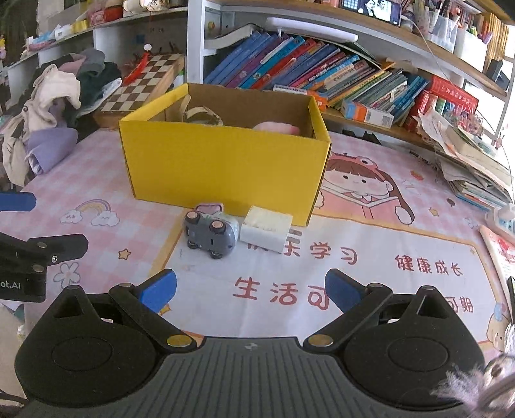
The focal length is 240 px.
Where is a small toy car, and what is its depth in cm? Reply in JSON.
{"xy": [215, 232], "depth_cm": 23.4}
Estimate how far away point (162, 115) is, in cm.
33.3
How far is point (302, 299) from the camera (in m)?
0.224
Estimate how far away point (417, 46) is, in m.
0.413
